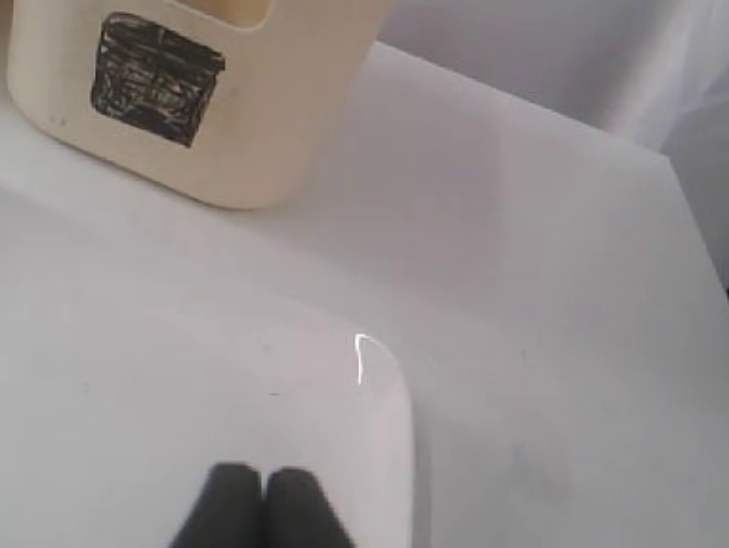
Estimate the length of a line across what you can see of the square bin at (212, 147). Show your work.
Physical span ≈ 17.4 cm
Opposite edges: (10, 35), (376, 35)
Span in the image = 376 − 10 = 366 px
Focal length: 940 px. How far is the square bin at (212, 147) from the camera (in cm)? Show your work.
Distance from the camera = focal length × physical span / span in the image = 940 × 17.4 / 366 = 44.7 cm
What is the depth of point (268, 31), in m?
0.398
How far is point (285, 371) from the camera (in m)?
0.394
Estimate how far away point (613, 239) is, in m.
0.591
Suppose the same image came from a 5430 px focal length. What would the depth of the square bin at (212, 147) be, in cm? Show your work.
Distance from the camera = focal length × physical span / span in the image = 5430 × 17.4 / 366 = 258.1 cm
